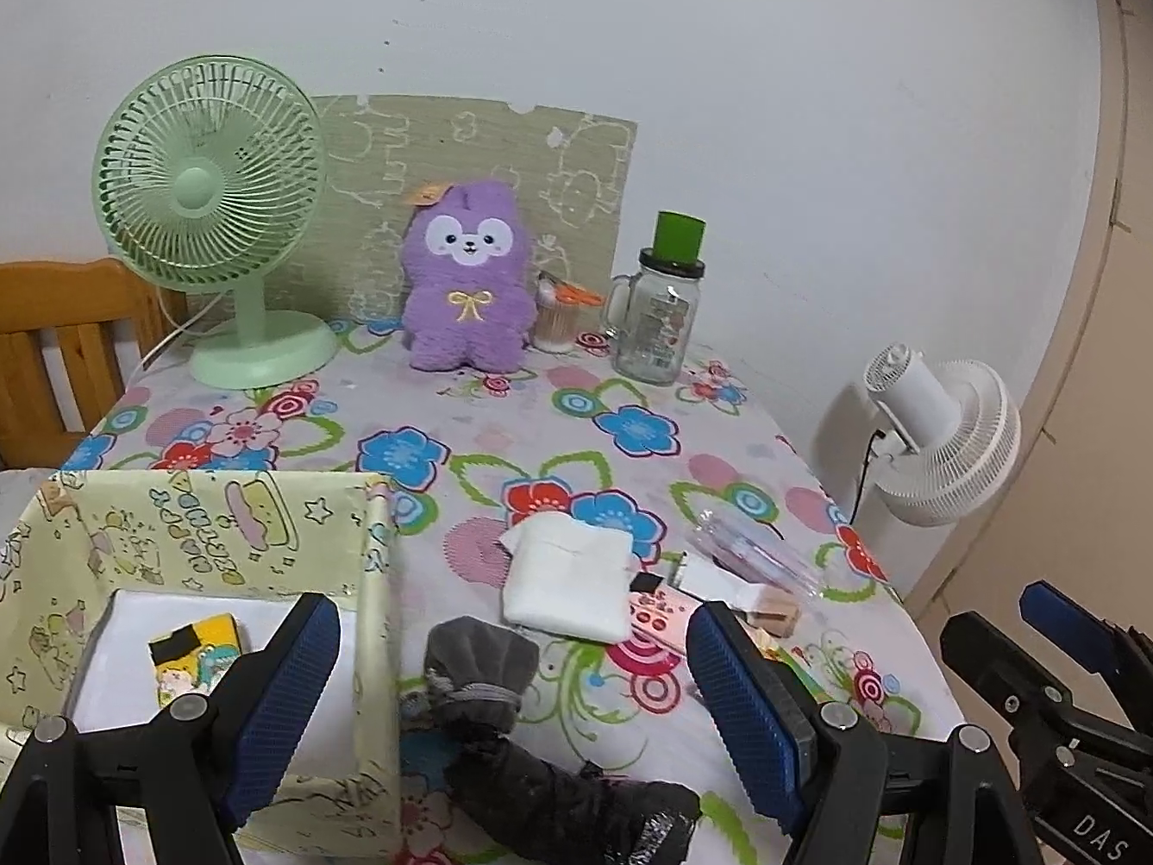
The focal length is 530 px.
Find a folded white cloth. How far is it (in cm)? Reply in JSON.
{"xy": [568, 573], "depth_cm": 30.3}
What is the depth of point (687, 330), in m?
0.538
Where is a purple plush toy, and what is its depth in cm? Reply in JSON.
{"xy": [466, 287], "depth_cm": 51.1}
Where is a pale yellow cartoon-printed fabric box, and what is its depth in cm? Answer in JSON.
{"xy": [185, 537], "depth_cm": 23.8}
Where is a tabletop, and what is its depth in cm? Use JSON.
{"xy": [676, 409], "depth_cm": 53.1}
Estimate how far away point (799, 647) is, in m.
0.294
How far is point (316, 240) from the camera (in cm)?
57.8
